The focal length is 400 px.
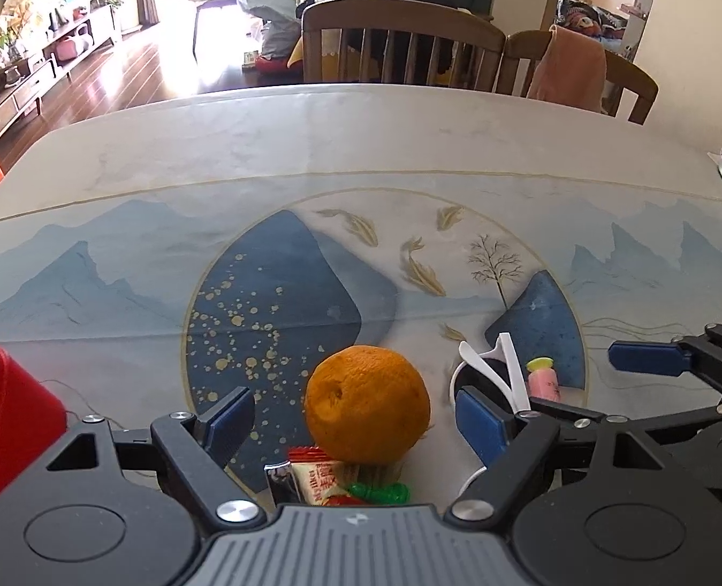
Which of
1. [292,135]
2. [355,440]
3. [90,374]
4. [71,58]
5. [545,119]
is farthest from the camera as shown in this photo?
[71,58]

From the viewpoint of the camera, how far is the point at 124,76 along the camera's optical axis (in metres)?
2.365

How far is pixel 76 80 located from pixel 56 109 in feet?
1.975

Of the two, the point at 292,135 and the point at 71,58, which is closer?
the point at 292,135

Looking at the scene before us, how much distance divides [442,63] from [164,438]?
3.261 feet

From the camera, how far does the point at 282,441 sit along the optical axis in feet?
0.600

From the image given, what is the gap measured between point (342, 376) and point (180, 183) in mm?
237

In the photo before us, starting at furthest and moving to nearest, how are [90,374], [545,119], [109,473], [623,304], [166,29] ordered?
[166,29] → [545,119] → [623,304] → [90,374] → [109,473]

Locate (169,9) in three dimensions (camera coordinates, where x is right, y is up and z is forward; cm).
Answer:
(-206.2, 310.7, 318.8)

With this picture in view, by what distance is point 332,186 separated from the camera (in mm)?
303

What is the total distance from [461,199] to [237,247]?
173mm

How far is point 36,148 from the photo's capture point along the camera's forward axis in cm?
34.8

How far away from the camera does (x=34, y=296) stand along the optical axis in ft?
0.725

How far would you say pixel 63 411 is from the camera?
0.172m

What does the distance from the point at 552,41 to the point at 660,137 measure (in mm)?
391

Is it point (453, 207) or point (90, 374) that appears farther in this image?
point (453, 207)

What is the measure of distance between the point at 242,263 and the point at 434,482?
174 millimetres

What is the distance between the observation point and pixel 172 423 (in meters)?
0.091

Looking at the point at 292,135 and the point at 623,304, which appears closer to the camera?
the point at 623,304

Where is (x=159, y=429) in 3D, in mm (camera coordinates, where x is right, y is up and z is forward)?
(-50, -34, 86)

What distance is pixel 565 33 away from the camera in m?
0.678

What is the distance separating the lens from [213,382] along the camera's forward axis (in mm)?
199

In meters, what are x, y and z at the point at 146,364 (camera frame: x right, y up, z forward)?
(-0.121, -0.040, 0.201)
